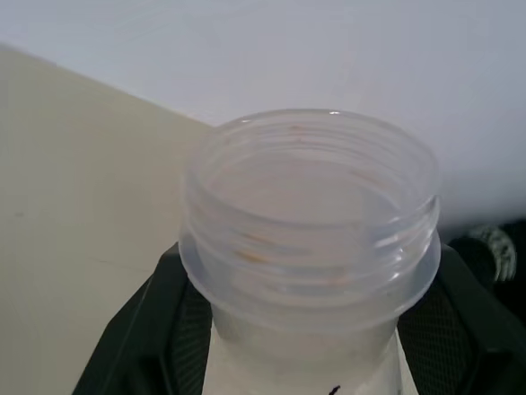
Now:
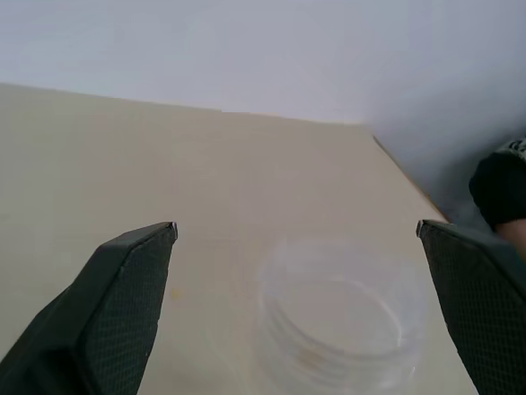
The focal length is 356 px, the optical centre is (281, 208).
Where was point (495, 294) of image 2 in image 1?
on the gripper
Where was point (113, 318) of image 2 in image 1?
on the gripper
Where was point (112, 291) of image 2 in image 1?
on the gripper
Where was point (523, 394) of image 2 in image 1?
on the gripper
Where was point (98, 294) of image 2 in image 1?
on the gripper
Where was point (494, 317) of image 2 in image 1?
on the gripper
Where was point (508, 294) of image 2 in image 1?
on the gripper
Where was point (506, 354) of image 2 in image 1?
on the gripper
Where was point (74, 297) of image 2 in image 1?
on the gripper
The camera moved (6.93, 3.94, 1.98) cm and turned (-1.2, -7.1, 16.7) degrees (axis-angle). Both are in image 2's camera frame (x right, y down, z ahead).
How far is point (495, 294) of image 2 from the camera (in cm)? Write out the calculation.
Same point in image 1: it moves with the camera, so can't triangulate
Depth ~ 6.8 cm
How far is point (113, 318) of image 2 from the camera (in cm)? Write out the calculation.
Same point in image 1: it moves with the camera, so can't triangulate
Depth ~ 6.4 cm
